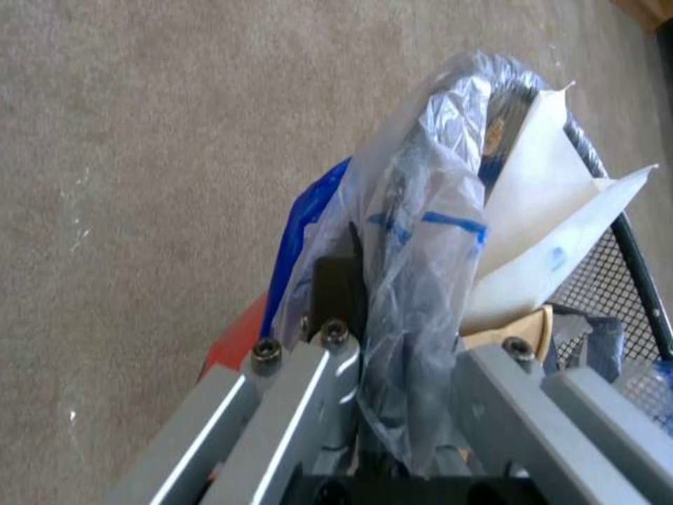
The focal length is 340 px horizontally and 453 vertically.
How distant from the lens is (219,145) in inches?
17.43

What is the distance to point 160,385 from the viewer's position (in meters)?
0.38

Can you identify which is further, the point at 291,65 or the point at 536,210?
the point at 291,65

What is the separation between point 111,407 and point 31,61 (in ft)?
0.93

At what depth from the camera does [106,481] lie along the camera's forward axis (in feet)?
1.10

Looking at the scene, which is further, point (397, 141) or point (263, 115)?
point (263, 115)

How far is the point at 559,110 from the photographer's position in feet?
0.46

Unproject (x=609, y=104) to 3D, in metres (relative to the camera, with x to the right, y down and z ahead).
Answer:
(0.962, -0.393, 1.204)

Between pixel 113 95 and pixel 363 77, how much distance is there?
1.240ft

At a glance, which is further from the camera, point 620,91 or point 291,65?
point 620,91

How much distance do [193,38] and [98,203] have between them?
0.651 feet

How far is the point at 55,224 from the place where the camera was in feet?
1.13

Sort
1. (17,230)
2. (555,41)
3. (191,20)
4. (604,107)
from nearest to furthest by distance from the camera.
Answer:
(17,230)
(191,20)
(555,41)
(604,107)

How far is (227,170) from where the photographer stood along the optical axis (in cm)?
44.4

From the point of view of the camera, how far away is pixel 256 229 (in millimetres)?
455

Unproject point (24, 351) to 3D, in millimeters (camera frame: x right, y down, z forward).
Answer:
(-297, 70, 320)

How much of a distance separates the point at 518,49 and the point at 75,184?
3.264ft

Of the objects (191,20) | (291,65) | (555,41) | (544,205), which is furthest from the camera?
(555,41)

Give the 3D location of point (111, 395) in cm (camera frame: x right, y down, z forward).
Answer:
(-23.4, 11.0, 35.0)

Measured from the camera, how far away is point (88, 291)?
351 mm

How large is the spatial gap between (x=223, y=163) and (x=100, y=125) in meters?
0.14

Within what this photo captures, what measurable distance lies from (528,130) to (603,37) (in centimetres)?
154.5

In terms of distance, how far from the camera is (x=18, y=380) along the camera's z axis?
31.5cm
